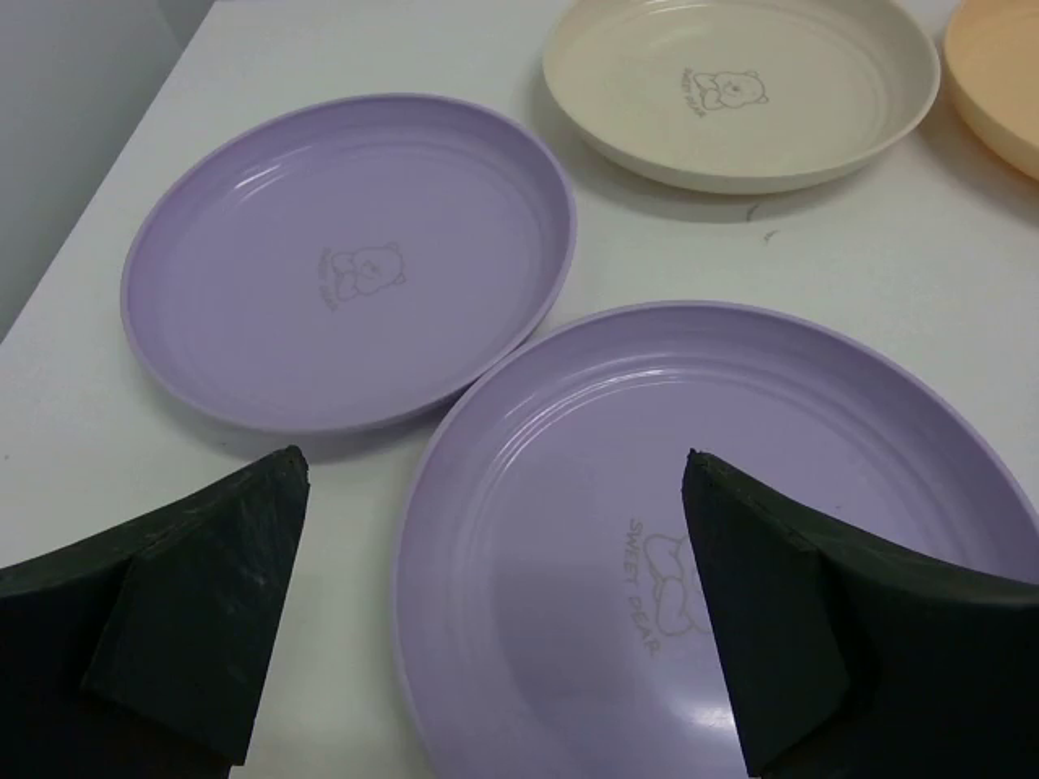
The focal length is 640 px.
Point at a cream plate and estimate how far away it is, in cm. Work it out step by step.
Position in the image: (739, 90)
Edge pixels: (554, 96), (934, 96)
Apparent size = 934 - 554 = 380 px
Actual size ≈ 18.4 cm
Depth = focal length · actual size / apparent size = 640 · 18.4 / 380 = 31.0 cm
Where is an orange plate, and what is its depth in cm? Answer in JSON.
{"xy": [999, 83], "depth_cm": 33.1}
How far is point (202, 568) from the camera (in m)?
0.098
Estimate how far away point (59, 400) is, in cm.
27.0
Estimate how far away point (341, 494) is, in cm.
23.7
